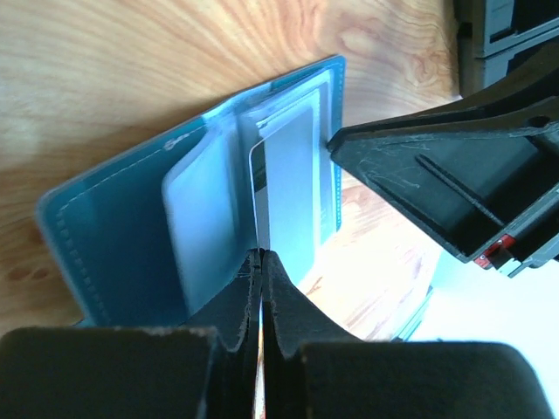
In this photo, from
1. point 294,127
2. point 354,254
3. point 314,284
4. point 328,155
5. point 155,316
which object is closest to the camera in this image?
point 155,316

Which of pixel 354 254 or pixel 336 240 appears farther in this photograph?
pixel 354 254

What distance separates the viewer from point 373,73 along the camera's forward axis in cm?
23.0

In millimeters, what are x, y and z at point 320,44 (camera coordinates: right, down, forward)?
(18, -75, 174)

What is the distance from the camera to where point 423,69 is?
298 mm

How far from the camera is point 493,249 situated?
0.177 m

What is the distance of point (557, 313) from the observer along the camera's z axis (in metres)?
0.663

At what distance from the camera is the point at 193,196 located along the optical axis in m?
0.114

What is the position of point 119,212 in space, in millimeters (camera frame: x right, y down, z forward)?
(-45, 1, 104)

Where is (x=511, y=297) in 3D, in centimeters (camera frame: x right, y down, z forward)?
(42.4, 16.1, 70.1)

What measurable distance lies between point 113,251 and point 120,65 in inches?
2.04

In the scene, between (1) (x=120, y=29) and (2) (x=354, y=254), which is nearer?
(1) (x=120, y=29)

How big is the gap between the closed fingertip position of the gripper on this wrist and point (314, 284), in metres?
0.122

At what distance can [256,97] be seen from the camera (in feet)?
0.473

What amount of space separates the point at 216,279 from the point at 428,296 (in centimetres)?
71.7

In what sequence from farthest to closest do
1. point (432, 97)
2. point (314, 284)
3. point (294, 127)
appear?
point (432, 97) → point (314, 284) → point (294, 127)

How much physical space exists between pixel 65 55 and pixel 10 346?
0.263 feet

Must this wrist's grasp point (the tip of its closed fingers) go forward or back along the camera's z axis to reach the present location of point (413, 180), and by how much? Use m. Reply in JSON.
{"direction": "forward", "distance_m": 0.023}

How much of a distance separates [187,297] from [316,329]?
0.192 feet

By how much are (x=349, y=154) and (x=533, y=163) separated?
0.074 metres

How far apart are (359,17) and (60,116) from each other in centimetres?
15.9

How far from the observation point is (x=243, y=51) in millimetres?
136

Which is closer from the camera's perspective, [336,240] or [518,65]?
[336,240]

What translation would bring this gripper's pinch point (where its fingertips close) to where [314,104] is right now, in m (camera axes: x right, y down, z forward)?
(0.022, -0.064, 0.016)

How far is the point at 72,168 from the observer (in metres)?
0.098

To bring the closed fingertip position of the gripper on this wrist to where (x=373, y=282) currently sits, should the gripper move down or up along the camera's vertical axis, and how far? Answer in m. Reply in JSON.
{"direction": "down", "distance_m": 0.056}

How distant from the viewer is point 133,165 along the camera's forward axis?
0.104m
